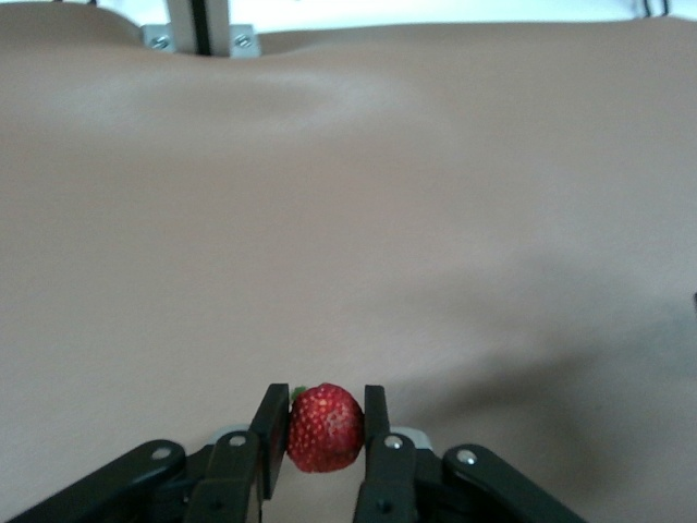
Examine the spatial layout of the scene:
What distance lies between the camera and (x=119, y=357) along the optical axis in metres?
0.220

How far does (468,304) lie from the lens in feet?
0.897

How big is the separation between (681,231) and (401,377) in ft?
0.888

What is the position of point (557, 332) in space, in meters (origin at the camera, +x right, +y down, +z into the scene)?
(0.136, 0.044, 0.278)

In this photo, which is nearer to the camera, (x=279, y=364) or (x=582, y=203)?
(x=279, y=364)

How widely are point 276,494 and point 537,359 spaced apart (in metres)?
0.176

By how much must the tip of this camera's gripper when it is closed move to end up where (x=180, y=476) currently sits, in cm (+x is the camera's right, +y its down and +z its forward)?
(-3.4, -0.8, -5.6)

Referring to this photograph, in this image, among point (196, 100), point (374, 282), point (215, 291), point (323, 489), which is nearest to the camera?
point (323, 489)

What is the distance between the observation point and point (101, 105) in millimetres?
275

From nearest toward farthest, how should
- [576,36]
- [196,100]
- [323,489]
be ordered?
[323,489], [196,100], [576,36]

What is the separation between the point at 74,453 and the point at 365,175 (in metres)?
0.230

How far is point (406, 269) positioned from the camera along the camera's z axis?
0.274m

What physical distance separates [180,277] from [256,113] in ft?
0.426

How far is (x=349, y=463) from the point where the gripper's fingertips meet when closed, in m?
0.023

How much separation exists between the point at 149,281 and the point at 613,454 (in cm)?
29.3

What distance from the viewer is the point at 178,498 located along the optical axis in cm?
10.5

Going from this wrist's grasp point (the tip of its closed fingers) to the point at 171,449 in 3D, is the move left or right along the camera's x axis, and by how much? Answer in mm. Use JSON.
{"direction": "left", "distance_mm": 38}

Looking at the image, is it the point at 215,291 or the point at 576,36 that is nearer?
the point at 215,291

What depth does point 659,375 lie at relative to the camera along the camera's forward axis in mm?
282

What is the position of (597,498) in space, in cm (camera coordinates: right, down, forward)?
(14.1, 13.4, 24.1)

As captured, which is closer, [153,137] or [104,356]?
[104,356]

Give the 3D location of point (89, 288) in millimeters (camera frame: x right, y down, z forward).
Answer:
(-144, 12, 230)

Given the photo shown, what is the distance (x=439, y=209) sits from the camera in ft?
0.977

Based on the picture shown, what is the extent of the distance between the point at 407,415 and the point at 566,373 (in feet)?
0.365

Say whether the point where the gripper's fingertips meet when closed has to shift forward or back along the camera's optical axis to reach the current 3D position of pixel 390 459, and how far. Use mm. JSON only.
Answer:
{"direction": "back", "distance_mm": 54}

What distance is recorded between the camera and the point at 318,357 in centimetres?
24.1

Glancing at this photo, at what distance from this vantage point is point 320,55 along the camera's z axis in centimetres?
33.1
